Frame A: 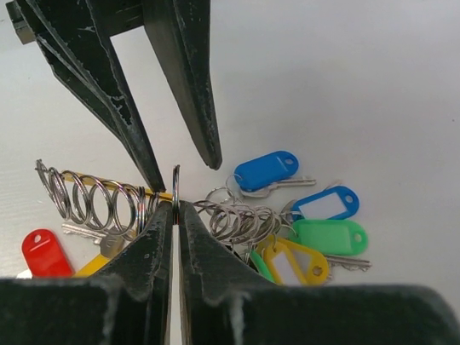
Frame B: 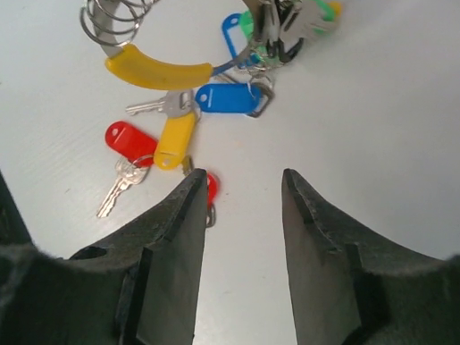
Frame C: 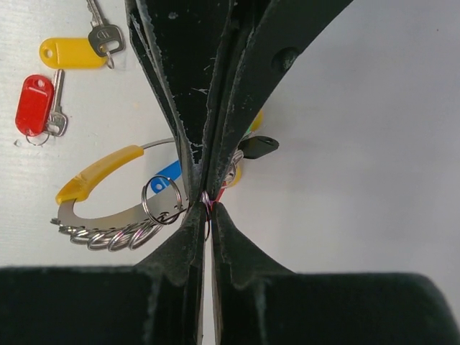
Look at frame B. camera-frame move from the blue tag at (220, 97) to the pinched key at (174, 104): 3.4 centimetres to the left, 0.4 centimetres down and 1.0 centimetres forward
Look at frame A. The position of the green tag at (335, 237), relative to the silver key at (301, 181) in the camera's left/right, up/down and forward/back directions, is 1.3 centimetres to the right, 3.4 centimetres down and 2.9 centimetres back.
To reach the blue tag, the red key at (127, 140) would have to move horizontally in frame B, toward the right.
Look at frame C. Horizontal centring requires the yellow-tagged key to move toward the right.
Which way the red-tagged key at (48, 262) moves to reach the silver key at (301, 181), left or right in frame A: right.
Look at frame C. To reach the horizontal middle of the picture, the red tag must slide right.
